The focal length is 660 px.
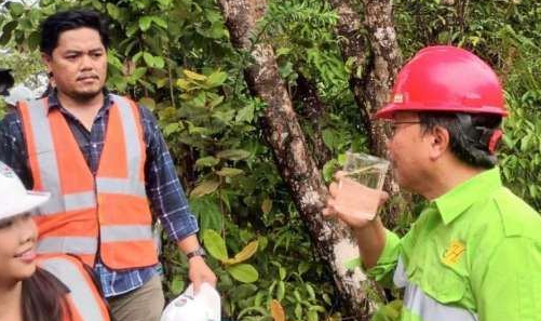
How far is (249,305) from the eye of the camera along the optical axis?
3118 millimetres

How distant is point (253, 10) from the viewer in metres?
3.23

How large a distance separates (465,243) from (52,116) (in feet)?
5.24

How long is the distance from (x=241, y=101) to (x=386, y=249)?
4.85 feet

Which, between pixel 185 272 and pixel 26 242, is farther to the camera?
pixel 185 272

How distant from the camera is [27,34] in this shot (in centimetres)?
345

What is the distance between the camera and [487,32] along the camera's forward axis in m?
3.80

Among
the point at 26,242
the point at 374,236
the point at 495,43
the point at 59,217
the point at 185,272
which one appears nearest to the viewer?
the point at 26,242

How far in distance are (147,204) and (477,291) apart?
1.41 metres

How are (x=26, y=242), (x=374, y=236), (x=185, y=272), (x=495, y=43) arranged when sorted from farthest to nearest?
(x=495, y=43), (x=185, y=272), (x=374, y=236), (x=26, y=242)

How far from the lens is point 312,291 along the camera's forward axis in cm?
317

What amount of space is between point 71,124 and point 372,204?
1.22 m

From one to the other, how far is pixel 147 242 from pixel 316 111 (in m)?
1.44

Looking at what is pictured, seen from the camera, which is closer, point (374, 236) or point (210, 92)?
point (374, 236)

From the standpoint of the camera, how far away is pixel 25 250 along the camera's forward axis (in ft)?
4.95

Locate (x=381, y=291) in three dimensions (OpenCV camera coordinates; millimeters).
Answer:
(539, 633, 3207)

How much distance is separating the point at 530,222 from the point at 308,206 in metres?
1.70

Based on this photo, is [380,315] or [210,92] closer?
[380,315]

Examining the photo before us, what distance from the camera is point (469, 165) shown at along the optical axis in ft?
5.52

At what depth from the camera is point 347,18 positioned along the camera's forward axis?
3542 millimetres

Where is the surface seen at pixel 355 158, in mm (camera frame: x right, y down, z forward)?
(254, -6, 1968)

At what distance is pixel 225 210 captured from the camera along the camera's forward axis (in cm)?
334

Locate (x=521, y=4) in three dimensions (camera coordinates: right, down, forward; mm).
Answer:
(1566, -972, 4106)
